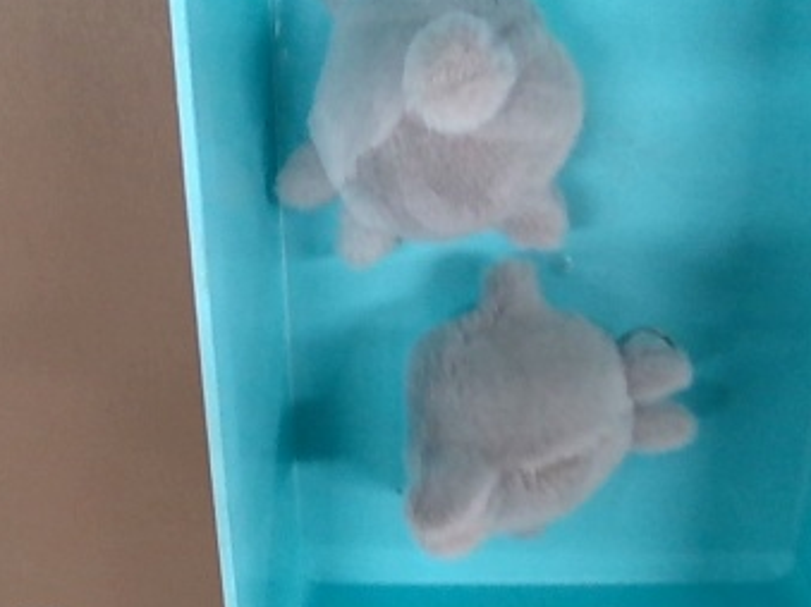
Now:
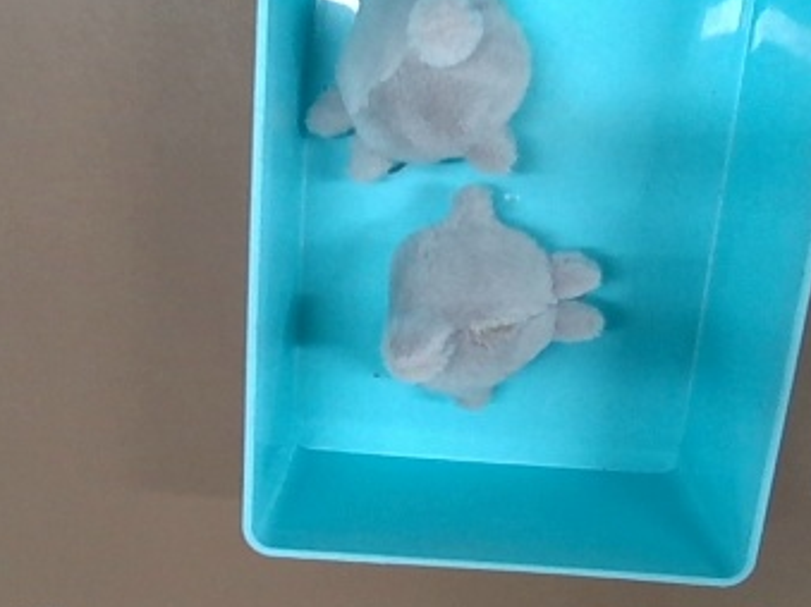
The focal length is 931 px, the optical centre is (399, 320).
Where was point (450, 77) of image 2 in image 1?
[471, 140]
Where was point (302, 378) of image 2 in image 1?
[305, 502]
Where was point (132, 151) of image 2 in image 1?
[54, 240]
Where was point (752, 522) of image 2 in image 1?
out of view
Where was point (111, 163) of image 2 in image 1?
[29, 257]
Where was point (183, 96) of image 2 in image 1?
[111, 163]
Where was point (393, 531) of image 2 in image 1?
out of view
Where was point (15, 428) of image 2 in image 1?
out of view
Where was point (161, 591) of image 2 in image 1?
out of view
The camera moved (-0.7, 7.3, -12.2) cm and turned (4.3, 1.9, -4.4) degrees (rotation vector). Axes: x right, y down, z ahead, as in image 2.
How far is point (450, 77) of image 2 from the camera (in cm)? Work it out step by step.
In image 1: (471, 140)
Lens distortion: small
Without the rotation = (471, 140) rotated by (-4.3, -1.9, 4.4) degrees = (450, 217)
Parallax in y = 217 - 77 = 140 px
Pixels from centre = 217 - 320 = -103 px
Depth = (focal length × move down - pixels from centre × move ahead) / parallax = (931 × 7.3 - (-103) × (-12.2)) / 140 = (6796.3 - 1256.6) / 140 = 5539.7 / 140 = 39.6 cm
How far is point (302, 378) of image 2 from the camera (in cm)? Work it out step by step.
In image 1: (305, 502)
Lens distortion: small
Without the rotation = (305, 502) rotated by (-4.3, -1.9, 4.4) degrees = (255, 567)
Parallax in y = 567 - 378 = 189 px
Pixels from centre = 567 - 320 = 247 px
Depth = (focal length × move down - pixels from centre × move ahead) / parallax = (931 × 7.3 - 247 × (-12.2)) / 189 = (6796.3 - (-3013.4)) / 189 = 9809.7 / 189 = 51.9 cm
